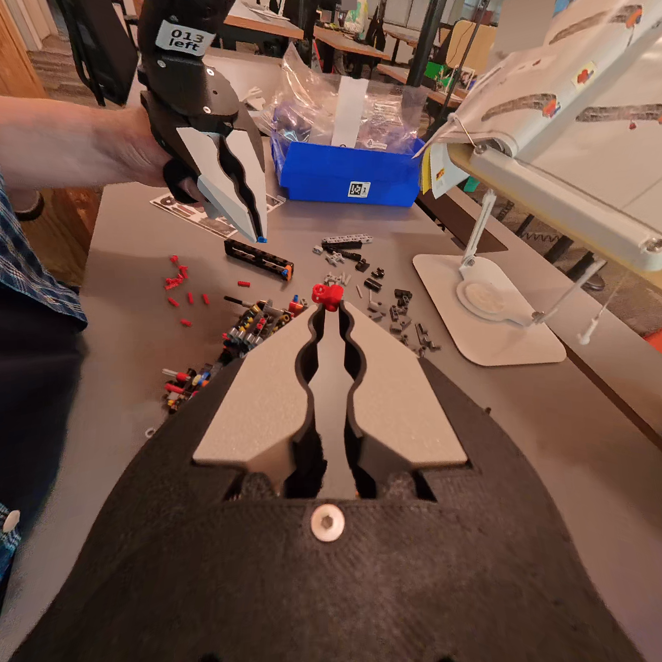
Depth reading at point [525, 167]? Roughly is fine.
Answer:
around 0.30 m
Determine the distance from point [581, 544] to point [371, 180]. Roughly is fine.
Answer:
around 0.57 m
Which one is more distant from the lens: point [240, 191] or point [371, 180]?
Answer:
point [371, 180]
How far is point [439, 204] from me, looking through this camera? Roughly is fine.
Answer:
around 0.63 m
Distance of point [176, 263] from the lens? Roughly is fine.
Answer:
around 0.37 m
What depth would a depth sensor at the camera report for point [581, 544]? Roughly is fine.
Answer:
around 0.24 m
